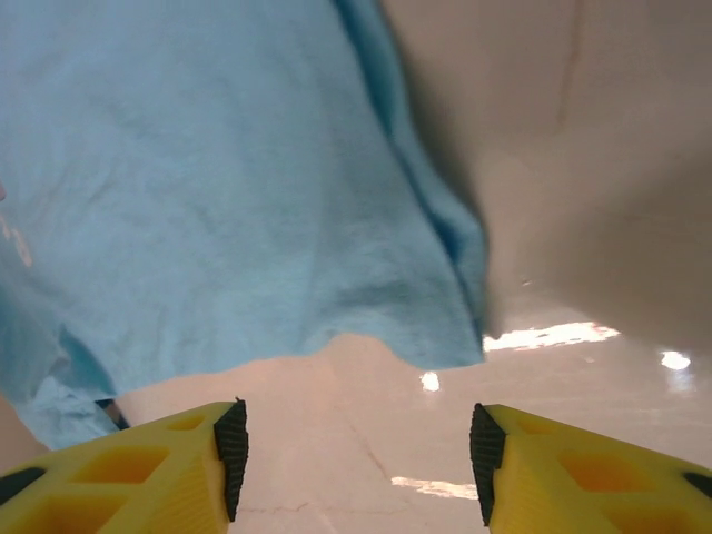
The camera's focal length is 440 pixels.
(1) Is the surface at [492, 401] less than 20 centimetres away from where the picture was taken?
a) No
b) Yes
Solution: b
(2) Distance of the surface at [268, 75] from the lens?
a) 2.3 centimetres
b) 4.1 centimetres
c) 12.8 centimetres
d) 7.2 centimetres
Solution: c
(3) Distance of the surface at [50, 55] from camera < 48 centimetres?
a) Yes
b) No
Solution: a
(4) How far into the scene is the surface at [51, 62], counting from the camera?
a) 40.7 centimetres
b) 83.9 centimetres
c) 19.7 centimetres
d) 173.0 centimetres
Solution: c
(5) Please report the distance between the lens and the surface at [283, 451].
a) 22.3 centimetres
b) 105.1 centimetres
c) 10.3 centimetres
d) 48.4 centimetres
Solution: a
